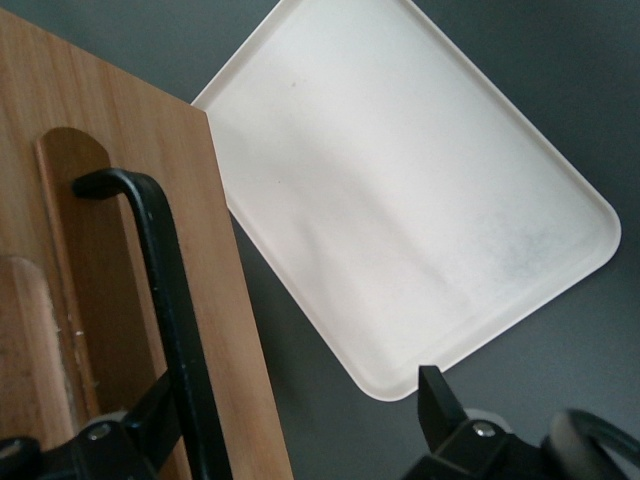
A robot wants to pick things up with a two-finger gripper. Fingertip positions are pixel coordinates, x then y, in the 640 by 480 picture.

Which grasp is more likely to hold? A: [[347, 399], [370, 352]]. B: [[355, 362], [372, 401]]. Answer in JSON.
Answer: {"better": "A", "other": "slips"}

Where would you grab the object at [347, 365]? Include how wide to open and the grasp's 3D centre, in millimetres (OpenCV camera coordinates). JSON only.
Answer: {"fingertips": [[350, 388], [364, 360]], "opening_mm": 34, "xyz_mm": [33, 136, 390]}

